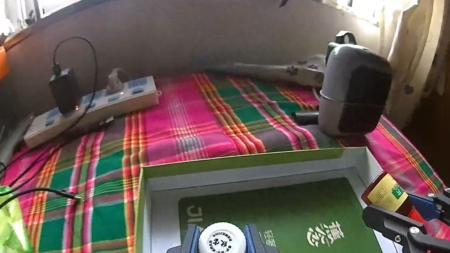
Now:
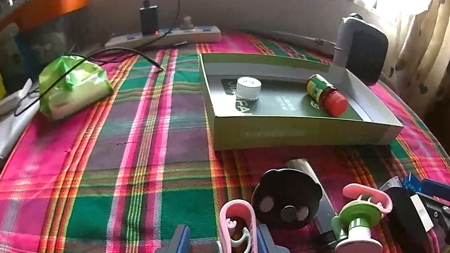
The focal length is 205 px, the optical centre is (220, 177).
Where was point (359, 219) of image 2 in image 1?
out of view
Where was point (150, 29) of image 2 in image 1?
[68, 104]
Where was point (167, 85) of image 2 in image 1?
[85, 247]
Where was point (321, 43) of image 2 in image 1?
[295, 72]
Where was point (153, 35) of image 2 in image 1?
[73, 114]
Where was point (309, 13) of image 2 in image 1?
[273, 27]
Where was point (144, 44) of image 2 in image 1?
[65, 129]
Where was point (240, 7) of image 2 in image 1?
[184, 37]
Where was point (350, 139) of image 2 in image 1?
out of view
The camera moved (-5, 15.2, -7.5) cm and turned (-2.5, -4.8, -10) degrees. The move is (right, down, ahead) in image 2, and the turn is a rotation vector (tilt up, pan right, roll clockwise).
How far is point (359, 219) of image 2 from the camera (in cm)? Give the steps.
Same point in image 1: out of view, so can't triangulate
Depth by eye ≈ 11.3 cm
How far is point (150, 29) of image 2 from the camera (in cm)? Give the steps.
Same point in image 1: (68, 104)
Lens distortion: too large to triangulate
Depth by eye ≈ 34.2 cm
